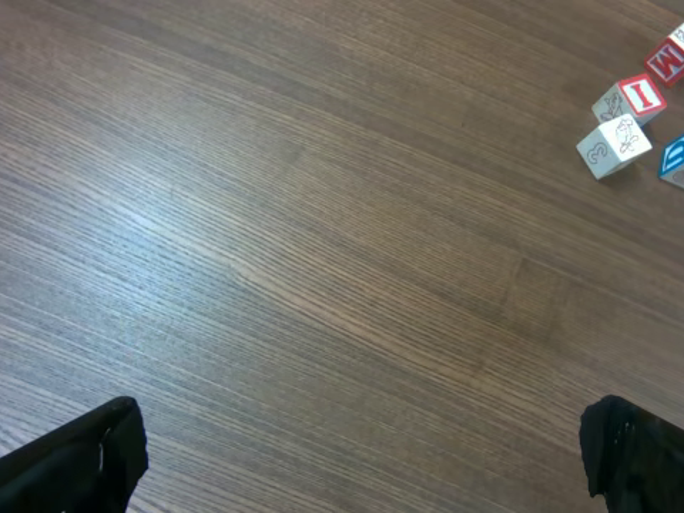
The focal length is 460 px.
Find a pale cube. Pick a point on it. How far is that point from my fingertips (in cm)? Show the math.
Where the fingertips would meet: at (367, 421), depth: about 9.5 cm
Pale cube: at (616, 143), depth: about 31.3 cm
Ahead = object depth - fingertip depth = 31.3 - 9.5 = 21.8 cm
Right of the fingertips: about 16.7 cm
Down from the fingertips: about -11.2 cm
Straight-line distance = sqrt(ahead^2 + right^2 + down^2) = sqrt(21.8^2 + 16.7^2 + (-11.2)^2) = 29.7 cm
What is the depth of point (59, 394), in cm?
24.1
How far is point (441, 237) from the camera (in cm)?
30.3
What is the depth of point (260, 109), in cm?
30.9
